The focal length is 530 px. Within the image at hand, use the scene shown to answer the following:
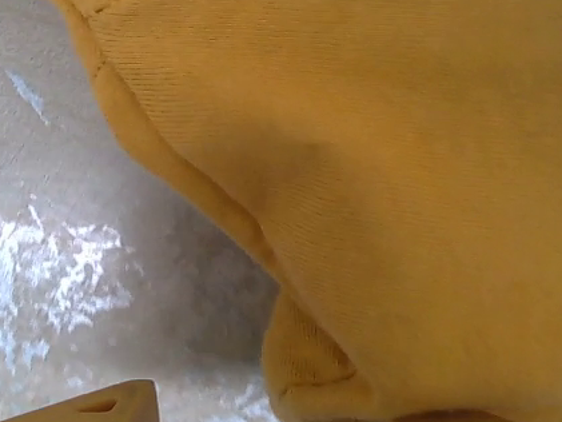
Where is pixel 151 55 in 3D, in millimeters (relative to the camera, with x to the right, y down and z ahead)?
(-18, -22, 73)

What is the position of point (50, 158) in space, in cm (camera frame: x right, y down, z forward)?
(-4.4, -1.0, 9.8)

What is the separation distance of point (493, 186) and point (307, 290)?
0.030m

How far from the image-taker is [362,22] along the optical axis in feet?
0.253

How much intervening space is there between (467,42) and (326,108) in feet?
0.079

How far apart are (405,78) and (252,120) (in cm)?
2.4

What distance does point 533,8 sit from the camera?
0.079 m

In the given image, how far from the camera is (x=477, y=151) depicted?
3.02 inches

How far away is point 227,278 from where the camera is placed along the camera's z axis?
0.346 feet

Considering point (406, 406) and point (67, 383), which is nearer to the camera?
point (406, 406)

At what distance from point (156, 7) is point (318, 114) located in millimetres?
27

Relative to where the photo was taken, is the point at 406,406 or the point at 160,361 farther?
the point at 160,361

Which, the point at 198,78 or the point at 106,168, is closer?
the point at 198,78

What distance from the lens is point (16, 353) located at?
0.110 meters

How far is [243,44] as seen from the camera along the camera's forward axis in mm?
75

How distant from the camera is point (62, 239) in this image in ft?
0.337

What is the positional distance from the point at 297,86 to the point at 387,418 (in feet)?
0.164

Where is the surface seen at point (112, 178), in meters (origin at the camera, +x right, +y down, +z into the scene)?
(-0.032, -0.006, 0.099)

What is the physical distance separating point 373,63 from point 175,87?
0.095 ft

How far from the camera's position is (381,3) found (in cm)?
7.7

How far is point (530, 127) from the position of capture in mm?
79
